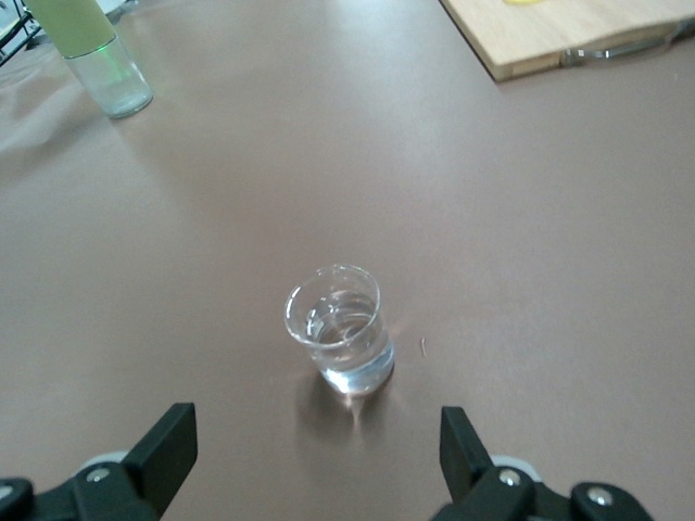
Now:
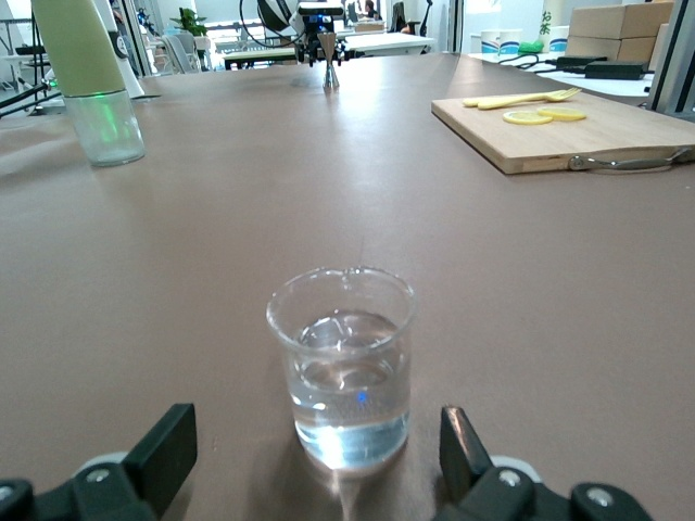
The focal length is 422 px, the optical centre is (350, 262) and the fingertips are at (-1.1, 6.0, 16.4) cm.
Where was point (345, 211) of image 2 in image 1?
[347, 149]
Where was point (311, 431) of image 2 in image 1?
[327, 373]
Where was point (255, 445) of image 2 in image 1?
[292, 381]
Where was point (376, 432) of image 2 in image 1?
[370, 367]
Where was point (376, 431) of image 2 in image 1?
[370, 366]
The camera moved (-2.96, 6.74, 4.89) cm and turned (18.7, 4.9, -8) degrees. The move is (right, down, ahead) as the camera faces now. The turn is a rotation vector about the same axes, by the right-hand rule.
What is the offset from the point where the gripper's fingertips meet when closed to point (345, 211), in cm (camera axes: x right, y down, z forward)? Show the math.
In image 1: (347, 149)
Lens distortion: small
Without the rotation = (347, 149) rotated by (-18.7, -4.9, 8) degrees = (317, 287)
Disparity in y = 287 − 211 = 76 px
Pixels from centre = 287 − 262 = 25 px
Depth = (focal length × move down − pixels from centre × move ahead) / disparity = (422 × 6.74 − 25 × 4.89) / 76 = (2844.28 − 122.25) / 76 = 2722.03 / 76 = 35.8 cm
Right of the camera = (x − centre x) × depth / focal length = (345 − 350) × 35.8 / 422 = -0.4 cm
Down from the camera = (y − centre y) × depth / focal length = (211 − 262) × 35.8 / 422 = -4.3 cm
Offset = (right, down, depth) − fingertips = (-0.4, -4.3, 35.8) − (-1.1, 6.0, 16.4) = (0.7, -10.3, 19.4) cm
If I closed now, would that point be between the fingertips? no
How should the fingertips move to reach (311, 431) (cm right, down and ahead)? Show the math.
In image 1: (327, 373)
Lens distortion: small
Without the rotation = (327, 373) rotated by (-18.7, -4.9, 8) degrees = (255, 534)
Disparity in y = 534 − 431 = 103 px
Pixels from centre = 534 − 262 = 272 px
Depth = (focal length × move down − pixels from centre × move ahead) / disparity = (422 × 6.74 − 272 × 4.89) / 103 = (2844.28 − 1330.08) / 103 = 1514.2 / 103 = 14.7 cm
Right of the camera = (x − centre x) × depth / focal length = (311 − 350) × 14.7 / 422 = -1.4 cm
Down from the camera = (y − centre y) × depth / focal length = (431 − 262) × 14.7 / 422 = 5.9 cm
Offset = (right, down, depth) − fingertips = (-1.4, 5.9, 14.7) − (-1.1, 6.0, 16.4) = (-0.3, -0.1, -1.7) cm
If I closed now, would that point be between the fingertips? yes
